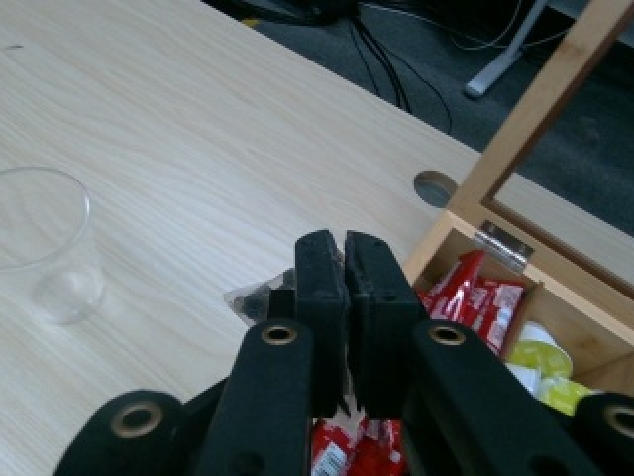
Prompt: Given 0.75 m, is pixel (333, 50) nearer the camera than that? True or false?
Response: false

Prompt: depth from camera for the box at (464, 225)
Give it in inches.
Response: approx. 12.2 in

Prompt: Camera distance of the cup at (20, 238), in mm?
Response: approx. 266 mm

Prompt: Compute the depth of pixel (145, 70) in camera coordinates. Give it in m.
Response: approx. 0.447 m

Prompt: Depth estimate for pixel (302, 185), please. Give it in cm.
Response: approx. 39.8 cm

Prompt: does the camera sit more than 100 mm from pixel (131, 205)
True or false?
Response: true

